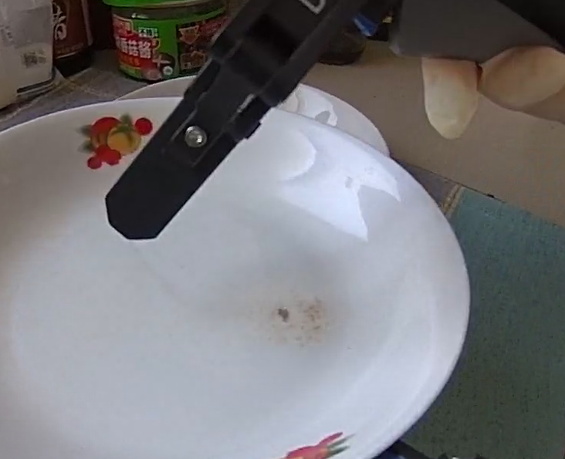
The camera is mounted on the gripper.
The surface at (336,299) lies at roughly 181 mm from the camera.
The surface at (466,228) lies at roughly 331 mm from the camera.
The surface at (187,277) lies at roughly 187 mm from the camera.
The surface at (22,268) lies at roughly 179 mm from the camera.
